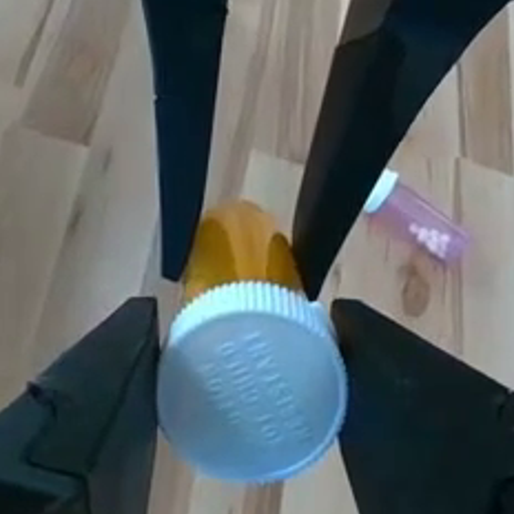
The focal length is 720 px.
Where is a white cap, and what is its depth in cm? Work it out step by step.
Location: (251, 386)
Edge pixels: (252, 282), (252, 481)
Span in the image = 481 - 282 = 199 px
Physical span: about 2.5 cm
Distance from the camera = focal length * physical span / span in the image = 720 * 2.5 / 199 = 9.0 cm
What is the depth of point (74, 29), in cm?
41.3
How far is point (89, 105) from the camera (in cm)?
39.6
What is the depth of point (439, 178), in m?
0.444
